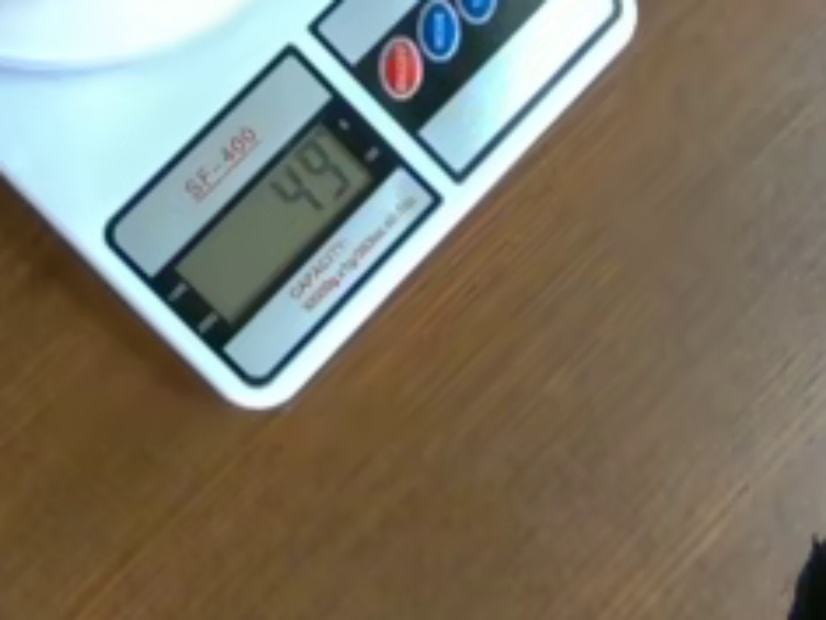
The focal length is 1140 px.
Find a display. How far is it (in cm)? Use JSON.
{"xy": [309, 183], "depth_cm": 28.7}
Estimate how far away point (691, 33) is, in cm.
32.1
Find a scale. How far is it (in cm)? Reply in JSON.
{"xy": [250, 103], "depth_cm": 28.6}
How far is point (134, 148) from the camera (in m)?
0.281
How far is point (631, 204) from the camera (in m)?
0.311
